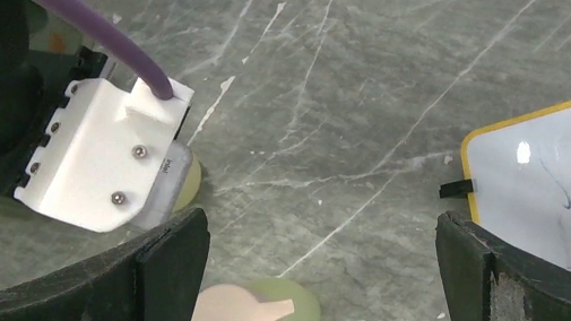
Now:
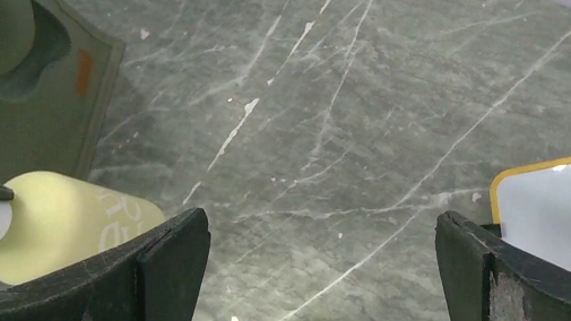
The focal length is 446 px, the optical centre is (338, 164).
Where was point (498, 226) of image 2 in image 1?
[469, 181]
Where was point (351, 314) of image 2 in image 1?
[333, 276]
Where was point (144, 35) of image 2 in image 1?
[116, 20]
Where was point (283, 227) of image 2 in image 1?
[264, 197]
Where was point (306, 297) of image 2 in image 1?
[290, 263]
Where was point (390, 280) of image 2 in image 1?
[370, 242]
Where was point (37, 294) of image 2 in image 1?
on the gripper
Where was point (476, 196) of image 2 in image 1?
[448, 158]
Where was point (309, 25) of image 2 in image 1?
[280, 5]
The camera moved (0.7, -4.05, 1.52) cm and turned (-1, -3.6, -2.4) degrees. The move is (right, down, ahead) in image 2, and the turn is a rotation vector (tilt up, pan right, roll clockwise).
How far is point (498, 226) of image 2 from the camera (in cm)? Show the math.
In image 1: (469, 181)
Lens distortion: small
Corrected for the turn = (469, 181) rotated by (1, 3.6, 2.4) degrees = (499, 180)
Parallax in y = 180 − 226 = -46 px
Pixels from centre = 180 − 164 = 16 px
Depth = (focal length × move down − pixels from centre × move ahead) / parallax = (446 × (-4.05) − 16 × 1.52) / (-46) = (-1806.3 − 24.32) / (-46) = -1830.62 / (-46) = 39.8 cm
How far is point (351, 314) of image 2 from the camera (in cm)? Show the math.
In image 1: (333, 276)
Lens distortion: small
Corrected for the turn = (333, 276) rotated by (1, 3.6, 2.4) degrees = (356, 268)
Parallax in y = 268 − 314 = -46 px
Pixels from centre = 268 − 164 = 104 px
Depth = (focal length × move down − pixels from centre × move ahead) / parallax = (446 × (-4.05) − 104 × 1.52) / (-46) = (-1806.3 − 158.08) / (-46) = -1964.38 / (-46) = 42.7 cm
